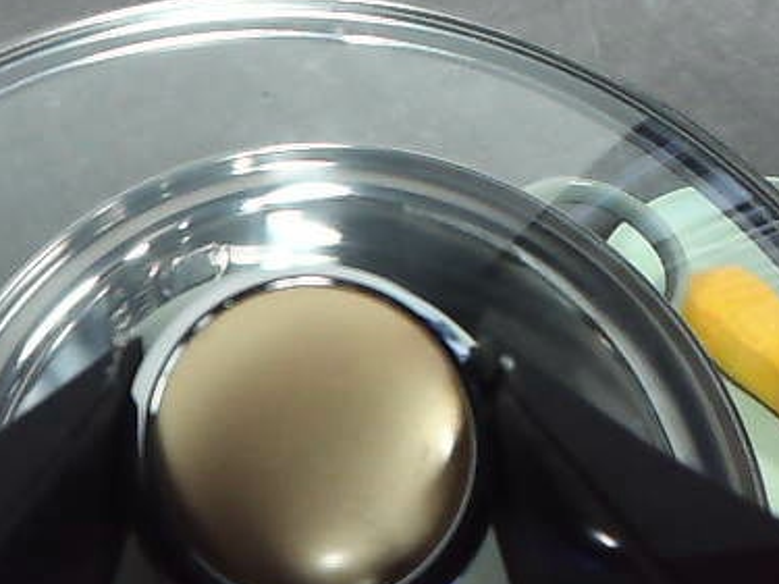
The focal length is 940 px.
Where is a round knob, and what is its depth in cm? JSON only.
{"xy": [314, 422], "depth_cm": 10.7}
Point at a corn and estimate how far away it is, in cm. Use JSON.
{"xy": [761, 341], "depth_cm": 42.0}
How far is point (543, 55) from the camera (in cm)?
20.3
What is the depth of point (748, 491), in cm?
16.5
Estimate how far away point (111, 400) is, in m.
0.113
